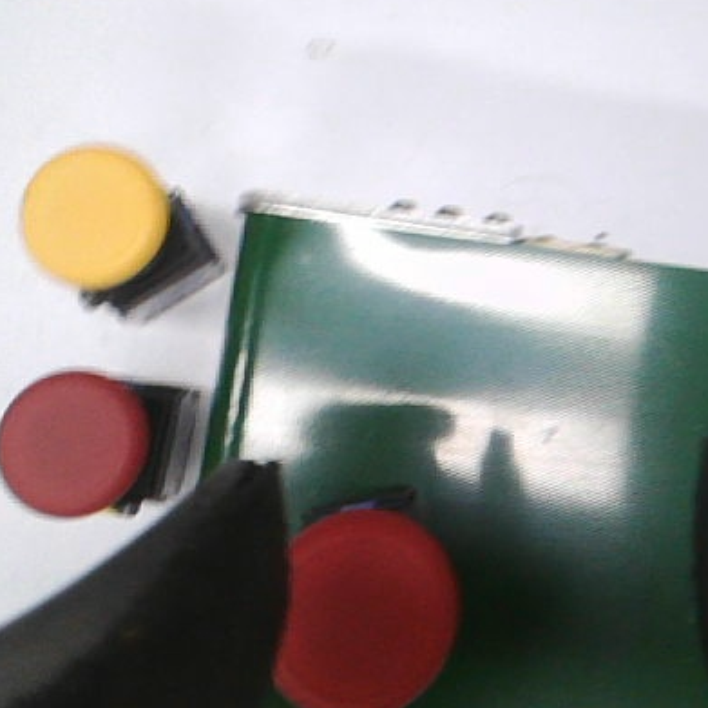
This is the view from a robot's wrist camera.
How wide is the yellow button at pixel (96,212), so I know how far to open the claw?
Probably around 4 centimetres.
